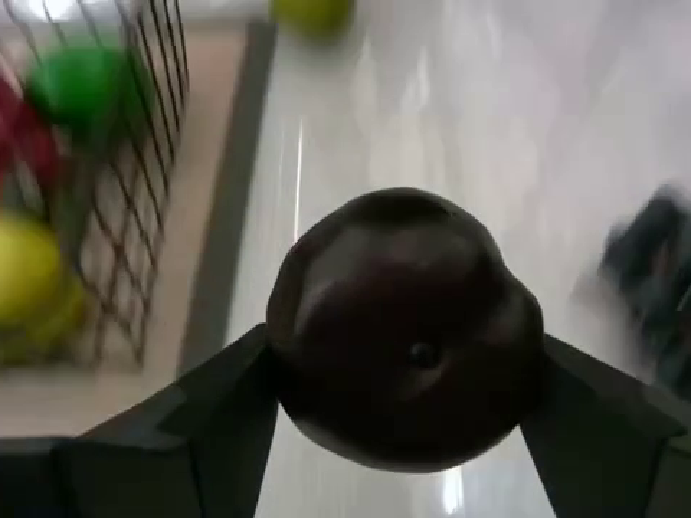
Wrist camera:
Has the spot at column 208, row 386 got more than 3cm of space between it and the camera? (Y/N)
Y
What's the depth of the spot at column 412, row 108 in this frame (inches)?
Maybe 13.8in.
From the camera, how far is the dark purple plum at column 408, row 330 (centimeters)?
It's 8.8cm away.
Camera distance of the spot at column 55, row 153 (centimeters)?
I'd estimate 29.3cm.
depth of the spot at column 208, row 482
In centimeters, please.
Its depth is about 6.6cm.
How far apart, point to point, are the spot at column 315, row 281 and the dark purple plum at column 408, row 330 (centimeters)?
Somewhere around 2.0cm.
